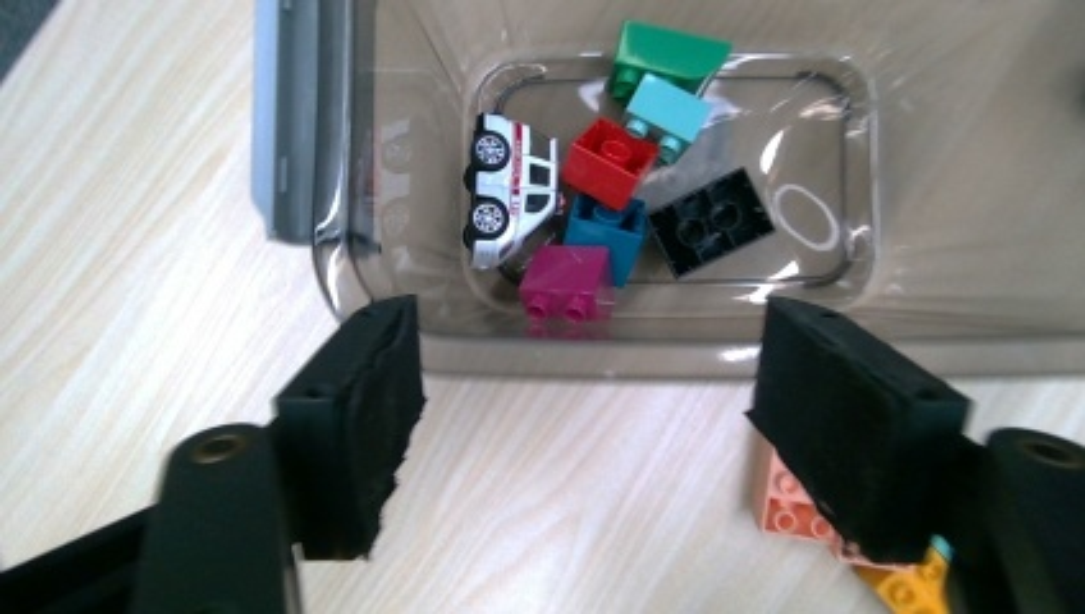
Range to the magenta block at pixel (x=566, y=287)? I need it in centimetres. 22.6 cm
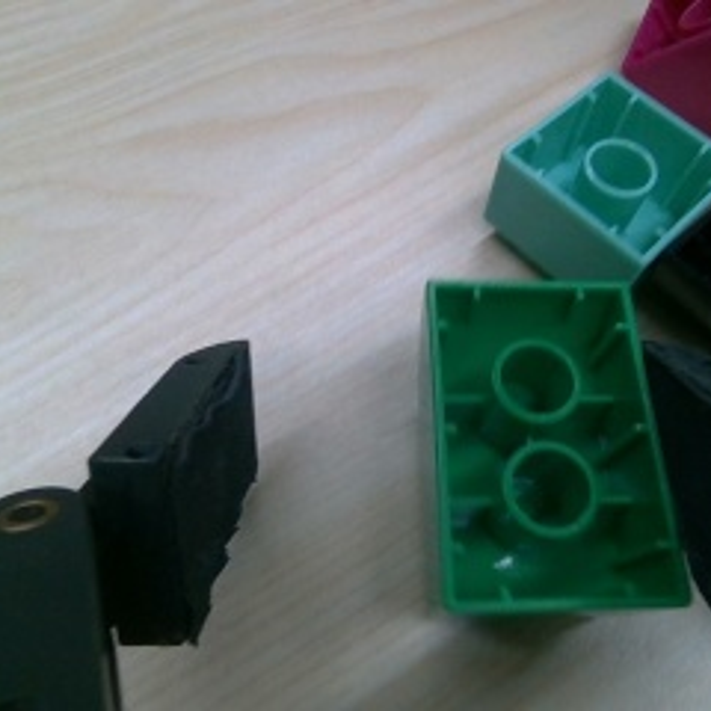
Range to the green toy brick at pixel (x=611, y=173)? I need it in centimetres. 12.0 cm
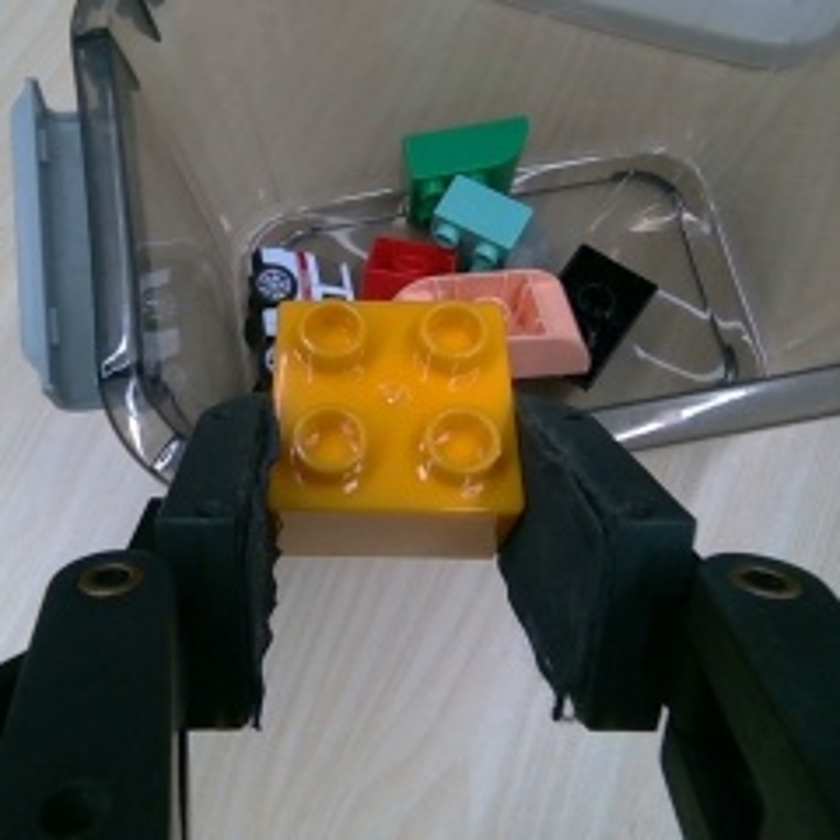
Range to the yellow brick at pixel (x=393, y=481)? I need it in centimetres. 9.6 cm
